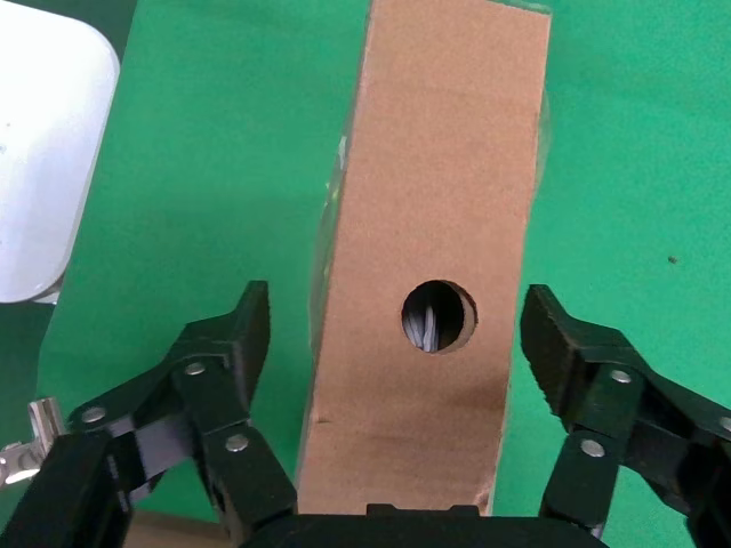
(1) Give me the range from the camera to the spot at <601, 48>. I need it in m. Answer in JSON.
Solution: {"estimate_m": 0.416}
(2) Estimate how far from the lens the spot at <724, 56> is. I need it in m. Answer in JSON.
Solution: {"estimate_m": 0.414}
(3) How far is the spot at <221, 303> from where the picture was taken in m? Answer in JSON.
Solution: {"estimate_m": 0.395}
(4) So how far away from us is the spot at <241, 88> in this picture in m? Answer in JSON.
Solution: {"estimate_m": 0.413}
